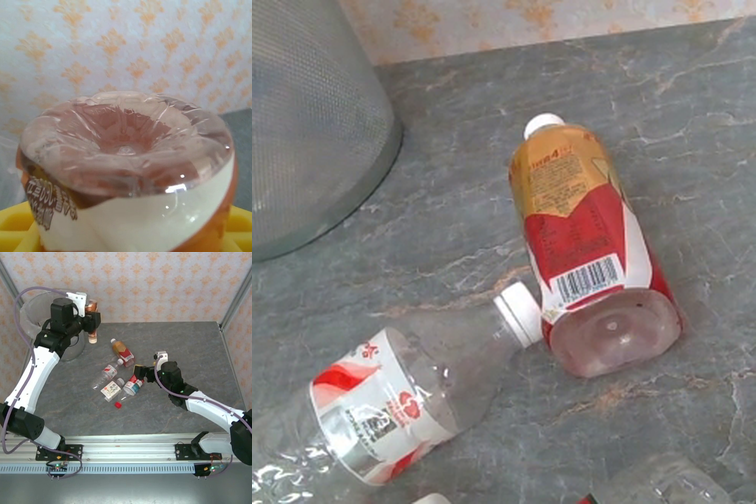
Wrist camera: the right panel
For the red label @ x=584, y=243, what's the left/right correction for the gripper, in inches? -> About 1.2 in to the right, I think.
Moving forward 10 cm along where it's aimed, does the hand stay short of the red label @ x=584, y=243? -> yep
